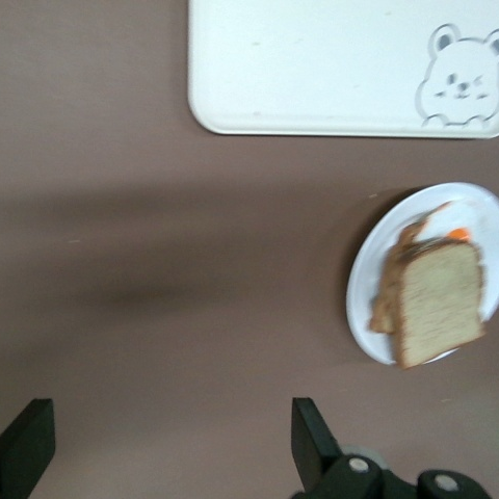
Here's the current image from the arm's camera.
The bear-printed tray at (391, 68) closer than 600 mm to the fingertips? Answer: Yep.
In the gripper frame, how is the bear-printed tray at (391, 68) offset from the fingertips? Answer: 204 mm to the right / 229 mm up / 261 mm forward.
